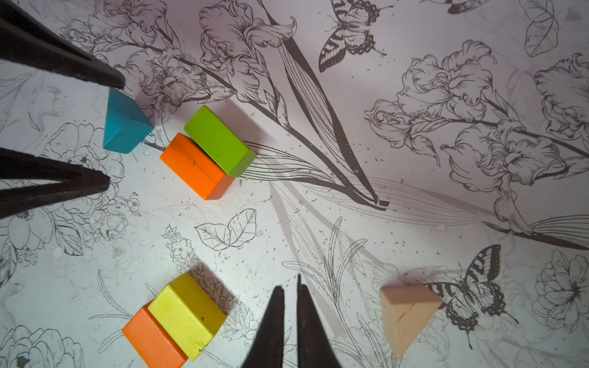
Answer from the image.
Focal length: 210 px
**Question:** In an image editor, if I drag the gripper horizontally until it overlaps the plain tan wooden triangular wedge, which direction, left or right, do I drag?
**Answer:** right

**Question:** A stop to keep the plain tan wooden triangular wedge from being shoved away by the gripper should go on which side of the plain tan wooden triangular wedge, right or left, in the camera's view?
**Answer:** right

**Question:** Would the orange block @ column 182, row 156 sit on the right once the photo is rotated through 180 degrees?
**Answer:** yes

